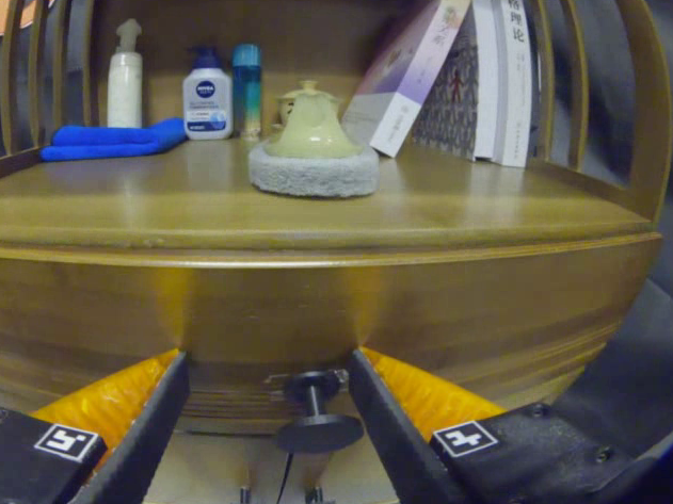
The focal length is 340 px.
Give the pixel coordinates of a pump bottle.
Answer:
[207,97]

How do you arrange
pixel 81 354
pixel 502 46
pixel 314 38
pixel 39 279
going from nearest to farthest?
1. pixel 39 279
2. pixel 81 354
3. pixel 502 46
4. pixel 314 38

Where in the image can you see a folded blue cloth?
[111,141]

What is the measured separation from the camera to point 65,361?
0.124 metres

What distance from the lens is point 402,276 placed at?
13.1 cm

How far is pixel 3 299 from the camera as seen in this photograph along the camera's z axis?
0.102 metres

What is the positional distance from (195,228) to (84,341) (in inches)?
3.30

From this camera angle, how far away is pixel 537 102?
290mm

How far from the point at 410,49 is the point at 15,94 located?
0.398 m

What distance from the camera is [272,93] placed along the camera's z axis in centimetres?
40.4

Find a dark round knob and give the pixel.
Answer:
[317, 411]

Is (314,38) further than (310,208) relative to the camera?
Yes

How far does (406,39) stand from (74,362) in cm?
42.6

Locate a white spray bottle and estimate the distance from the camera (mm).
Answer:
[125,78], 306 mm

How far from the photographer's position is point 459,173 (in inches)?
10.24

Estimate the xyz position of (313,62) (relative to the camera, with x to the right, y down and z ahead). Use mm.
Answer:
(-20, -287, 391)

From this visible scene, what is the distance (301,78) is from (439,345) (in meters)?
0.409

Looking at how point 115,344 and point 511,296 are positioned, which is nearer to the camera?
point 115,344

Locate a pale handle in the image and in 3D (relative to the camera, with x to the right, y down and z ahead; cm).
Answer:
(314, 150), at (-1.0, -5.7, 16.4)

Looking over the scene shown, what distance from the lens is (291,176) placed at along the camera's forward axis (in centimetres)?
16.4

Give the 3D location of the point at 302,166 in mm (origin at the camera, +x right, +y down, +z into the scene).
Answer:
(-16, -47, 162)

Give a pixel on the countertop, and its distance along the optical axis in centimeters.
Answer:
(175,209), 14.1 centimeters

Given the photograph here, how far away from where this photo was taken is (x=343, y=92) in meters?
0.420
